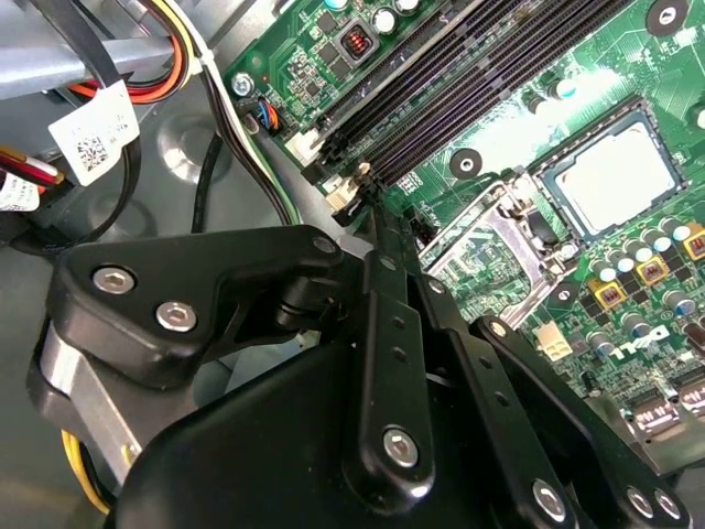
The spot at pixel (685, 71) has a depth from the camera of 0.14 metres.
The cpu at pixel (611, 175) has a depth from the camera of 0.16 metres.
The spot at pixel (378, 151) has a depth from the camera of 0.16 metres.
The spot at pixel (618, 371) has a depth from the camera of 0.21 metres.
